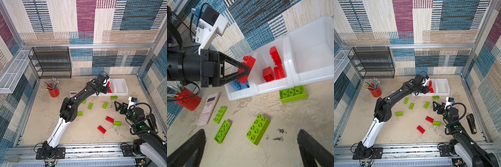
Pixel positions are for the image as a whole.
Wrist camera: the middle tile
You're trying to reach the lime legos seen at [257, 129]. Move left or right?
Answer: right
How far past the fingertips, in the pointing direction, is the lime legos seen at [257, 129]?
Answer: about 3.9 in
